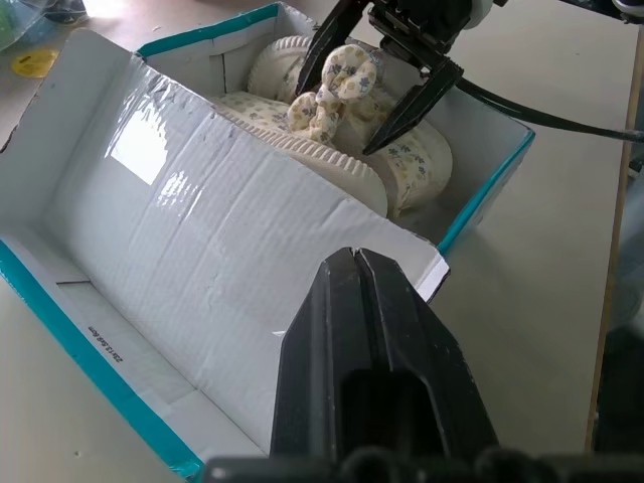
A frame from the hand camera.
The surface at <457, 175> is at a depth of 27.1 cm.
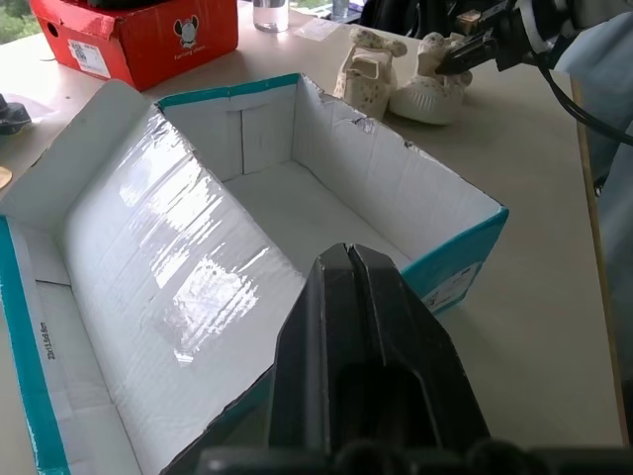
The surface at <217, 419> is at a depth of 14.7 cm.
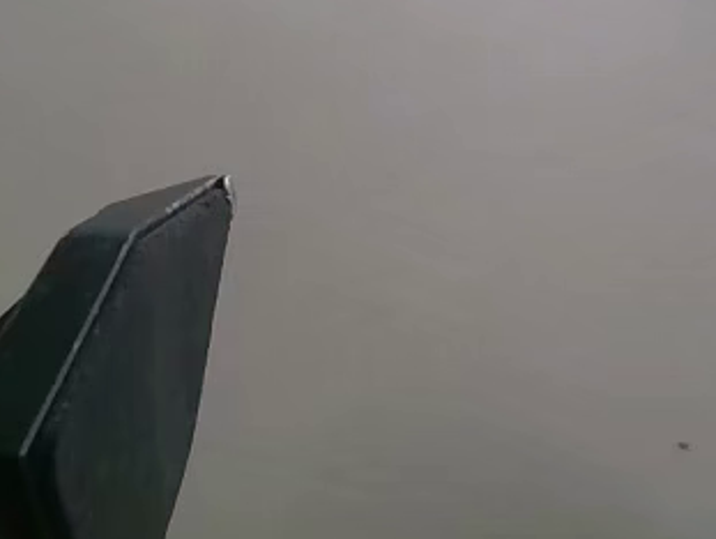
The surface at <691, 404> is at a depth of 11.1 cm.
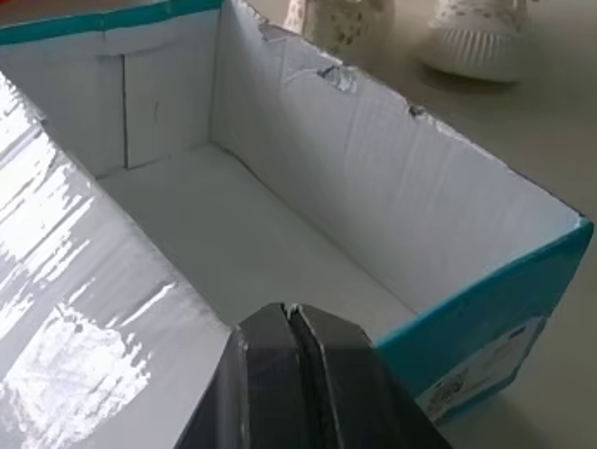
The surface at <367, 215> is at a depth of 29.6 cm.
